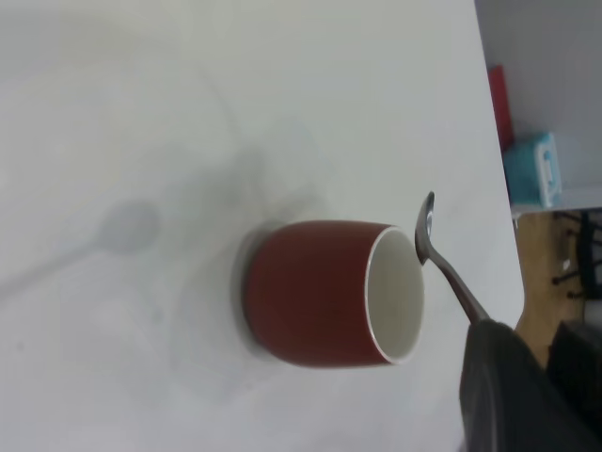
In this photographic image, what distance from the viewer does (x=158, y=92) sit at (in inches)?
12.16

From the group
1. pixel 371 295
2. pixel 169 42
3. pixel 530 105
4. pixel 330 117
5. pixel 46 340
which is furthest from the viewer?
pixel 530 105

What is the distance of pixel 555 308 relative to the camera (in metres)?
4.940

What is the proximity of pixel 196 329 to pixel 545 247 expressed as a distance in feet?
16.084

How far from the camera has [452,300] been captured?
0.643 m

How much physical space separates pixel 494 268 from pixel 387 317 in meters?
0.468

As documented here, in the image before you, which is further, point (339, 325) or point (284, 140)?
point (284, 140)

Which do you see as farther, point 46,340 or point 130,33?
point 130,33

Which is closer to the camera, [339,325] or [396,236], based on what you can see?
[339,325]

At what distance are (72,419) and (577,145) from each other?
5.073ft

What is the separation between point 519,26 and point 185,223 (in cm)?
140.1

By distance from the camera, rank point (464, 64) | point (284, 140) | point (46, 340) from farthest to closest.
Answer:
point (464, 64) → point (284, 140) → point (46, 340)

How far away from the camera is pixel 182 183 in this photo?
319 millimetres

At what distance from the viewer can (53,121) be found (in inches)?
10.16

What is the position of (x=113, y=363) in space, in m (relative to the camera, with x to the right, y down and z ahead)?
(-0.093, 0.062, 0.277)

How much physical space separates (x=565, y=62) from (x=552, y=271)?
385.4 cm

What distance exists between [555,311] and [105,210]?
17.037ft

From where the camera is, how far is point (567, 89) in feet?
4.872

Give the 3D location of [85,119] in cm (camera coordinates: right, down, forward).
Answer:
(-10.4, -5.3, 27.1)

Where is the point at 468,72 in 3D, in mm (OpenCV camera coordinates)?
(203, -201, 729)

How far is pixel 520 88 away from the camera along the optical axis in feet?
5.066

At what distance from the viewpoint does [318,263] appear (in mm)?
316

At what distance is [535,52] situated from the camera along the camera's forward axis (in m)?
1.481
